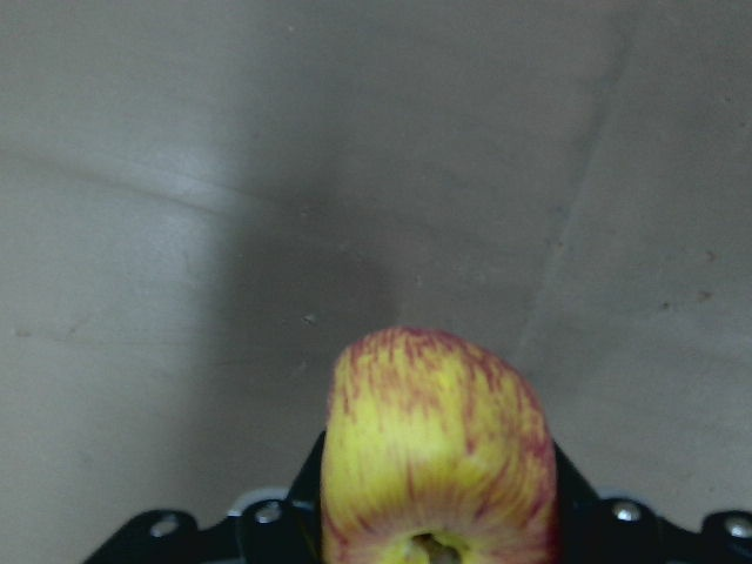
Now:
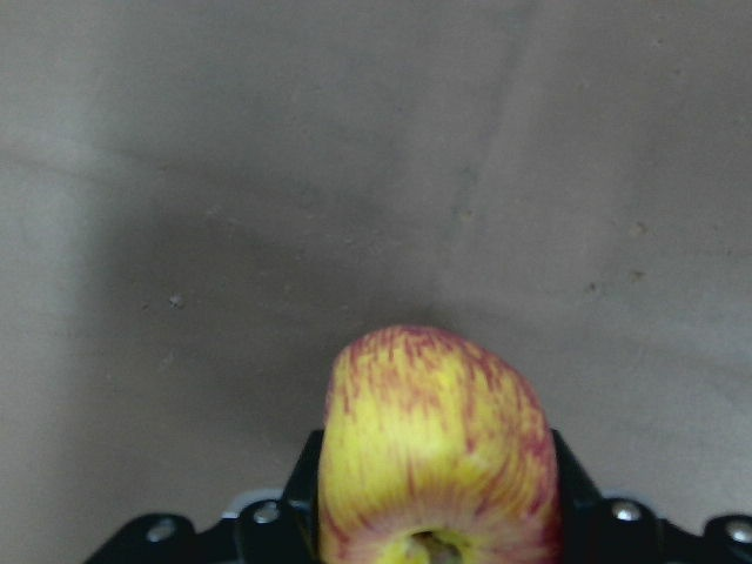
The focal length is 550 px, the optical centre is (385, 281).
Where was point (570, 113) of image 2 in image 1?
[649, 160]
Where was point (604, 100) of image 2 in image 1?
[679, 149]
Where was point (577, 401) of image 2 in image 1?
[650, 403]
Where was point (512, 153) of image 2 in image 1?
[598, 194]
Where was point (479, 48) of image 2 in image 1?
[572, 108]
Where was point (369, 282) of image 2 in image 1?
[473, 303]
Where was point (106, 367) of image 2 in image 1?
[250, 373]
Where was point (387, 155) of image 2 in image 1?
[491, 198]
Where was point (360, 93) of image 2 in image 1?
[470, 147]
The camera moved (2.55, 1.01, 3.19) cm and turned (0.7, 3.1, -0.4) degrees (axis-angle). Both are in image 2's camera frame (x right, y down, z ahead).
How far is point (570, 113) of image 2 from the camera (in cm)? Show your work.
Same point in image 1: (649, 160)
Lens distortion: small
Without the rotation = (649, 160) rotated by (-0.7, -3.1, 0.4) degrees = (613, 172)
Parallax in y = 172 − 113 = 59 px
Pixels from centre = 172 − 281 = -109 px
Depth = (focal length × move down − pixels from centre × move ahead) ÷ parallax = (550 × 1.01 − (-109) × 3.19) ÷ 59 = (555.5 − (-347.71)) ÷ 59 = 903.21 ÷ 59 = 15.3 cm
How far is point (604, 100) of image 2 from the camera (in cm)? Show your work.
Same point in image 1: (679, 149)
Lens distortion: small
Without the rotation = (679, 149) rotated by (-0.7, -3.1, 0.4) degrees = (642, 161)
Parallax in y = 161 − 100 = 61 px
Pixels from centre = 161 − 281 = -120 px
Depth = (focal length × move down − pixels from centre × move ahead) ÷ parallax = (550 × 1.01 − (-120) × 3.19) ÷ 61 = (555.5 − (-382.8)) ÷ 61 = 938.3 ÷ 61 = 15.4 cm
